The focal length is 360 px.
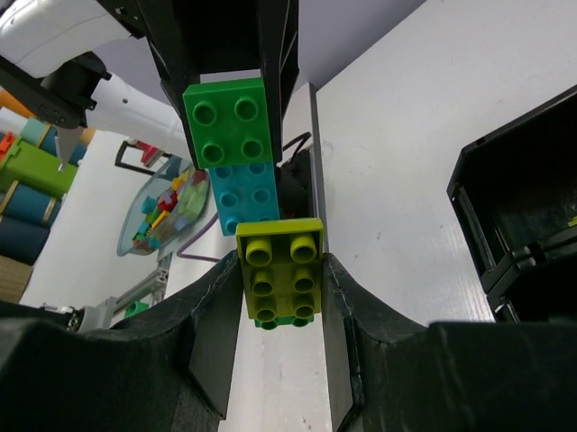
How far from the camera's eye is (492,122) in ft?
1.324

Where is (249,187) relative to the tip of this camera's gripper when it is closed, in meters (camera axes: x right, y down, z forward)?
(-0.015, -0.030, 0.005)

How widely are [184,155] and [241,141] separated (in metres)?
0.378

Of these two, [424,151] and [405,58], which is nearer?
[424,151]

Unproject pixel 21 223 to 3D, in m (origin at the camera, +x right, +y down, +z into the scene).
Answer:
(-1.582, 0.054, 2.018)

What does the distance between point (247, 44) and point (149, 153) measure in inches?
53.19

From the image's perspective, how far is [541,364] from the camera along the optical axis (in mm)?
31

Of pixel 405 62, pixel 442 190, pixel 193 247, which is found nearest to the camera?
pixel 442 190

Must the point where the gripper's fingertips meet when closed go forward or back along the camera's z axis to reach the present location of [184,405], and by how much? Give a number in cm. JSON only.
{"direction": "back", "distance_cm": 7.8}

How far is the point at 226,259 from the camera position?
130 millimetres

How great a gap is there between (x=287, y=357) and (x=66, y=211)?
85.26 inches

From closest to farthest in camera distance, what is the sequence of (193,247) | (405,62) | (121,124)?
(121,124)
(405,62)
(193,247)

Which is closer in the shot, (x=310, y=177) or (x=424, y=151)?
(x=424, y=151)

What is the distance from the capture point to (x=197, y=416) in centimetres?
8.0

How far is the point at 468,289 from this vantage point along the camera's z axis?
1.140 ft

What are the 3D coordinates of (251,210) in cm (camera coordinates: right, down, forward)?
(-2.0, -0.2, 16.0)

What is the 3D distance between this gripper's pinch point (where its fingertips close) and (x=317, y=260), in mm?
17

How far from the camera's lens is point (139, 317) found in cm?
8.0

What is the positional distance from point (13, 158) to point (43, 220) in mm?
392

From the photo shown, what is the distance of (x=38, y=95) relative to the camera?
39.9 cm

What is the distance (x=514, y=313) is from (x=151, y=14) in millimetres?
308

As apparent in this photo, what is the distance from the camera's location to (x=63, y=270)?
1702mm

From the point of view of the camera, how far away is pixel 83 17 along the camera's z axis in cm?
30.0

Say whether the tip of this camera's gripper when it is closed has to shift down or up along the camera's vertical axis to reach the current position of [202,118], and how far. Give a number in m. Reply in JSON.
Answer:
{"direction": "up", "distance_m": 0.056}

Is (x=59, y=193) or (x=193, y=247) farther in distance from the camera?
(x=59, y=193)

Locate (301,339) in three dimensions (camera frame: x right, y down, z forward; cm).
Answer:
(0.8, 16.9, 47.6)

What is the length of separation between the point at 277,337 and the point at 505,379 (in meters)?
0.516
